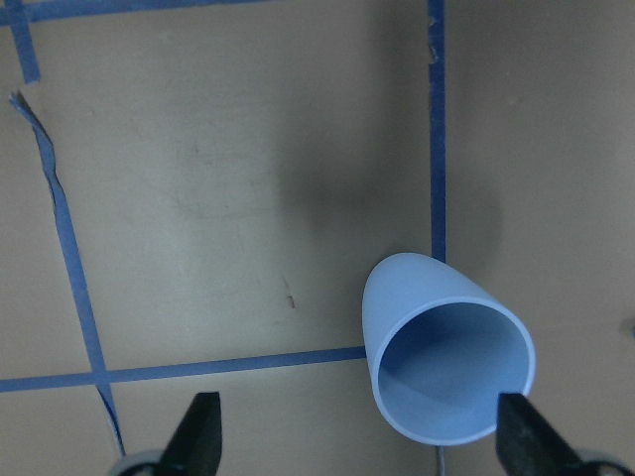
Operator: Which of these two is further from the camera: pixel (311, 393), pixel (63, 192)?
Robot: Pixel (311, 393) is deeper.
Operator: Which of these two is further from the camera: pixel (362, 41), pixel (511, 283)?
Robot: Pixel (511, 283) is deeper.
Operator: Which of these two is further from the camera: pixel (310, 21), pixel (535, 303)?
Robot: Pixel (535, 303) is deeper.
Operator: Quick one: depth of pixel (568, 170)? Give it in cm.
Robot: Close to 28.8 centimeters.
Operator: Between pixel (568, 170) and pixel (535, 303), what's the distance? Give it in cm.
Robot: Approximately 9.3 centimeters.
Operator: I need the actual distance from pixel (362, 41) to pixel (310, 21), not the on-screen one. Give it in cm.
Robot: Around 3.1 centimeters.
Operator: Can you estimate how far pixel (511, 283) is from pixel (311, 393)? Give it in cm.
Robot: It comes to 15.9 centimeters.
